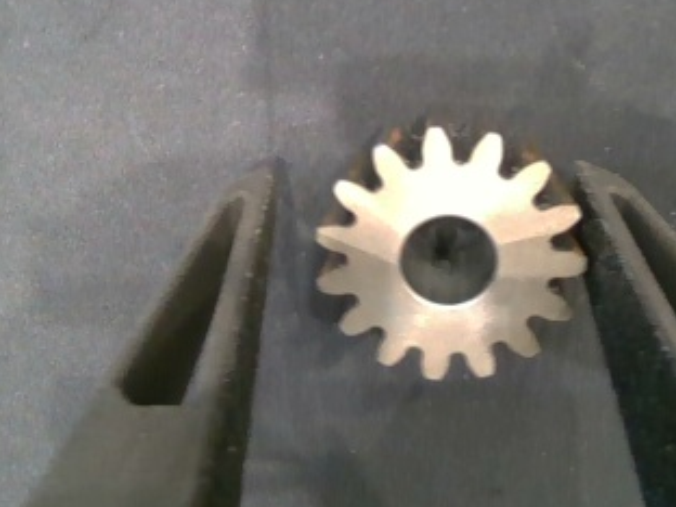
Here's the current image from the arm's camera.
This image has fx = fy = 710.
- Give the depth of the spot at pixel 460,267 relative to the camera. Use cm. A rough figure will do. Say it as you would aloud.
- Twelve centimetres.
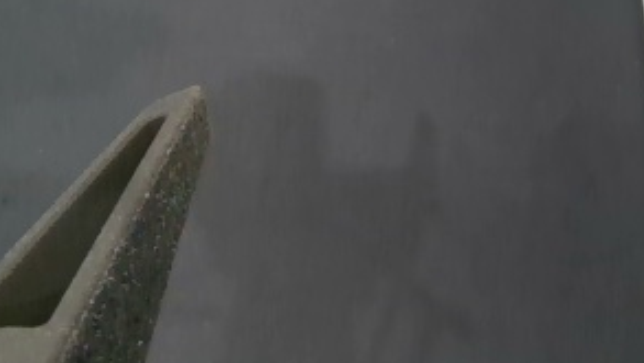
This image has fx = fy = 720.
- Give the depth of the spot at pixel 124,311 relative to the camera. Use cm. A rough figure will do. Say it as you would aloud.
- Nine centimetres.
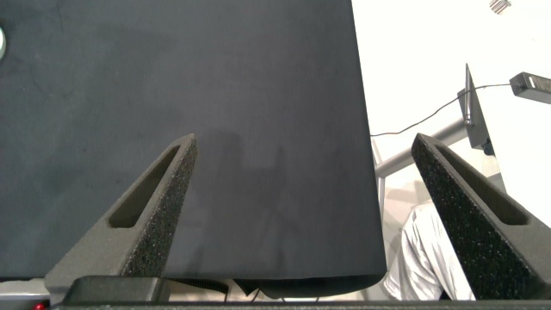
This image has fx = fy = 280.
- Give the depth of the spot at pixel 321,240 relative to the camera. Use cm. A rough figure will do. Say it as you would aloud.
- Thirty-nine centimetres.
